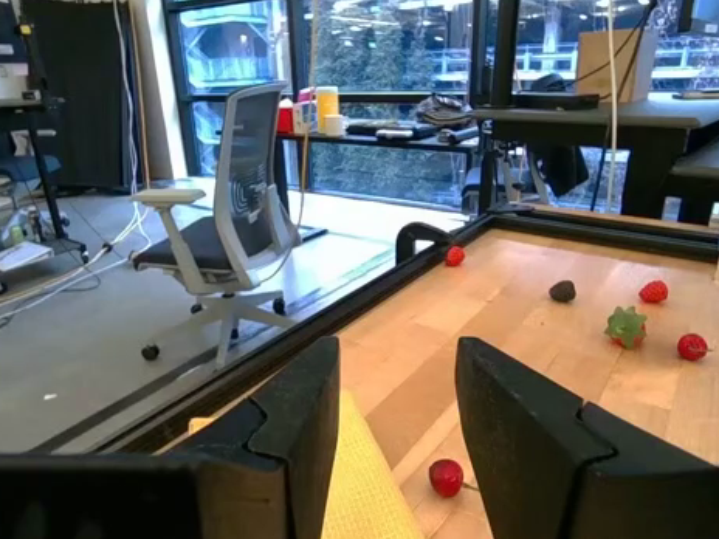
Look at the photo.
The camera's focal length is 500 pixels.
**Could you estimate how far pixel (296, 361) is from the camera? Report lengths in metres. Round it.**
0.09 metres

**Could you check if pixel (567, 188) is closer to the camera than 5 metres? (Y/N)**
Y

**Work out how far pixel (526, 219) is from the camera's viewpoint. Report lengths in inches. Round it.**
32 inches

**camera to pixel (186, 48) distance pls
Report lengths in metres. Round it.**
4.42 metres

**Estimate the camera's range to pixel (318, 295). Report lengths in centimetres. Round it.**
265 centimetres

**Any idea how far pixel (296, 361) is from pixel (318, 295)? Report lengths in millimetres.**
2574 millimetres

